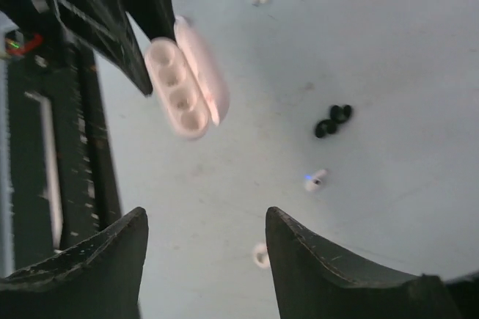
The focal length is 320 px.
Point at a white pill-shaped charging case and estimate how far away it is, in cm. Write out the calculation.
Position in the image: (190, 86)
Opposite edges: (167, 38), (208, 125)
Size in pixels = √((208 − 167)² + (125 − 38)²) = 96 px
Physical size ≈ 6.1 cm
Depth = focal length × physical size ÷ size in pixels = 320 × 6.1 ÷ 96 = 20.3 cm
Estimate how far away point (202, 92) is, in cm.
18.8
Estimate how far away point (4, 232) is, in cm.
41.3
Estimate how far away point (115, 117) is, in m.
0.44
